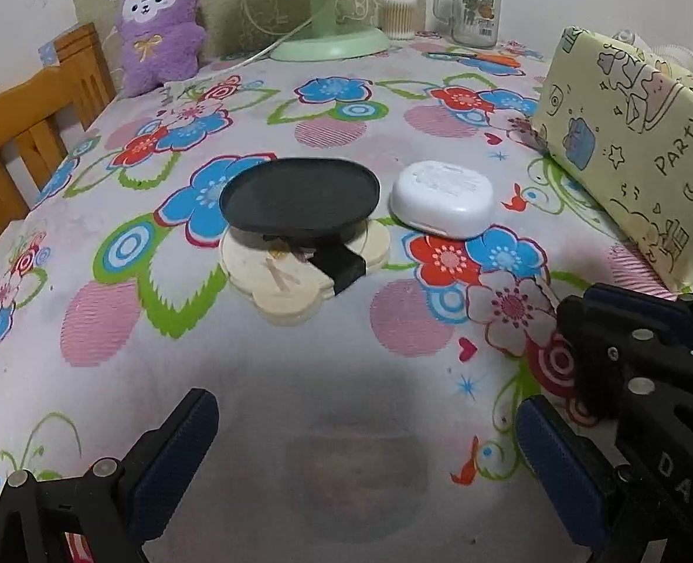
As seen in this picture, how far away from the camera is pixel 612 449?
3.77 inches

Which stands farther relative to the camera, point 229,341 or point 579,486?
point 229,341

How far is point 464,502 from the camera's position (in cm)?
9.4

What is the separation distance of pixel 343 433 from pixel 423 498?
0.114 feet

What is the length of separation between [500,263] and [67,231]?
0.934ft

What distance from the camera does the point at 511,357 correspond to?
127 millimetres

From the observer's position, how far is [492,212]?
0.165 metres

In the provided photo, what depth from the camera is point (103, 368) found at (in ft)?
0.439

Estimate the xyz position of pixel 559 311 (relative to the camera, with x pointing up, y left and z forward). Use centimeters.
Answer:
(-1.2, -8.4, 12.6)

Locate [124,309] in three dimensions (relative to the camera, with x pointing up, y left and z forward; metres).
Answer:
(-0.013, 0.110, 0.155)

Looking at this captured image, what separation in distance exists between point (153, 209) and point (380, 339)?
0.558 feet

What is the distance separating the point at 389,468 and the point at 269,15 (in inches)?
24.50

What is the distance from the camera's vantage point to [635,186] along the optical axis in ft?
0.471

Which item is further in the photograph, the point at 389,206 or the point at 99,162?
the point at 99,162

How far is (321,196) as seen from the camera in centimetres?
15.5

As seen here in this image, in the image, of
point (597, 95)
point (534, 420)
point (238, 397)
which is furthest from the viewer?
point (597, 95)

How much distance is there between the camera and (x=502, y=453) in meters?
0.104

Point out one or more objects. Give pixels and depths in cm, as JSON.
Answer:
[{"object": "black round lid", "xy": [301, 196], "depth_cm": 15.6}, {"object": "white rounded case", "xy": [443, 197], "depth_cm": 15.9}]
